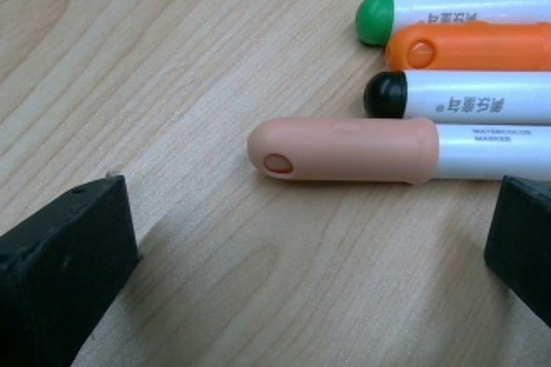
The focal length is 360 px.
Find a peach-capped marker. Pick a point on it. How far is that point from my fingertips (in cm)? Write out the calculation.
Where the fingertips would meet: at (316, 221), depth ≈ 11.2 cm
Peach-capped marker: at (413, 150), depth ≈ 8.9 cm
Forward = object depth - fingertip depth = 8.9 - 11.2 = -2.3 cm
Right of the fingertips ≈ 2.2 cm
Down from the fingertips ≈ -1.9 cm
Total distance = √(forward² + right² + down²) = √((-2.3)² + 2.2² + (-1.9)²) = 3.7 cm
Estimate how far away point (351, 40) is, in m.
0.122
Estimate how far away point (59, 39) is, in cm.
12.2
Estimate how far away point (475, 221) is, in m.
0.098
